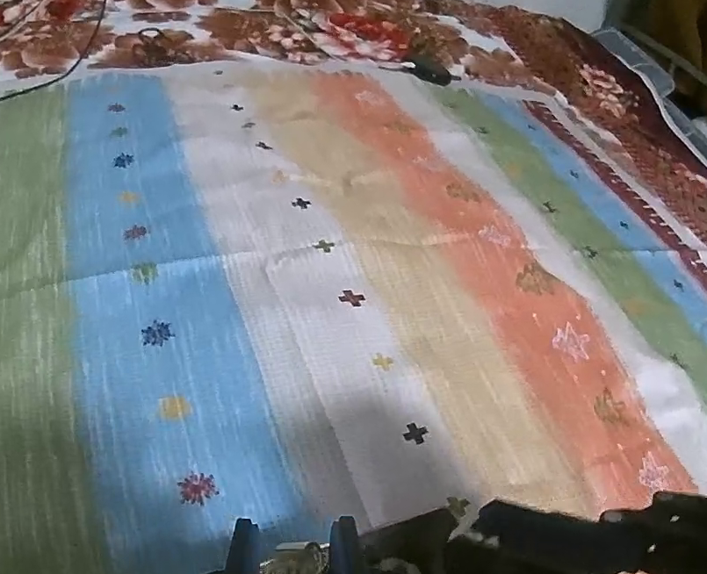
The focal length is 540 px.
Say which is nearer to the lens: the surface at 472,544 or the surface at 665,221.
The surface at 472,544.
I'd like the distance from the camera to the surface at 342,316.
0.389 m.
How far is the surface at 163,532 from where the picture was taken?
0.247 m.
